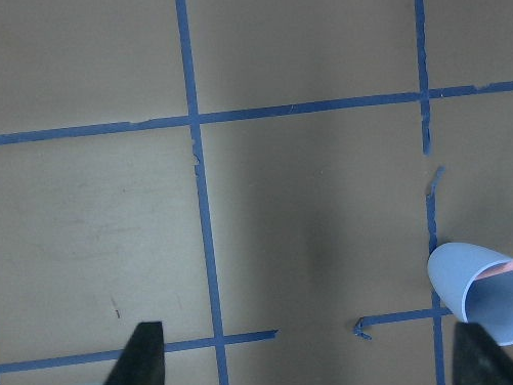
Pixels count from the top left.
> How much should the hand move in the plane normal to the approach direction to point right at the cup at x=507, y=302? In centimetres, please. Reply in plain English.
The in-plane displacement from the gripper axis to the cup at x=507, y=302 amounts to 21.7 centimetres to the right and 11.0 centimetres down.
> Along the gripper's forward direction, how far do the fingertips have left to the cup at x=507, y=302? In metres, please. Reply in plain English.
The approach depth from the fingertips to the cup at x=507, y=302 is about 0.290 metres.
